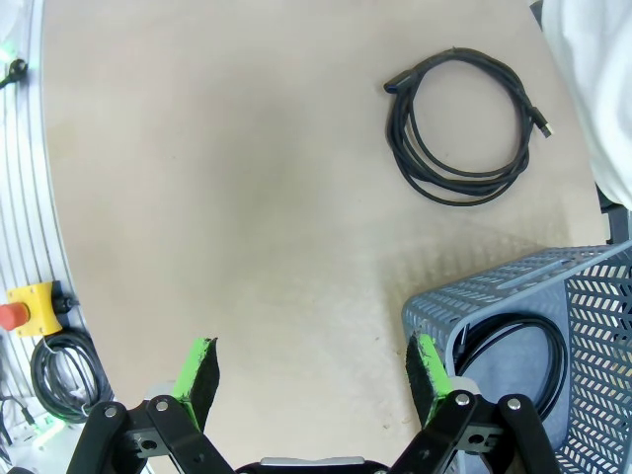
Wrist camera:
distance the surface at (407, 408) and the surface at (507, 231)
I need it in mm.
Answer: 208
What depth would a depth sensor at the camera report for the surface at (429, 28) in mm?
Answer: 320
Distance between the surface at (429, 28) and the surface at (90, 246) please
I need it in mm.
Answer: 415
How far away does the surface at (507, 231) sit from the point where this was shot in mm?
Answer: 332
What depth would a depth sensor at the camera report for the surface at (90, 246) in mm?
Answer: 304
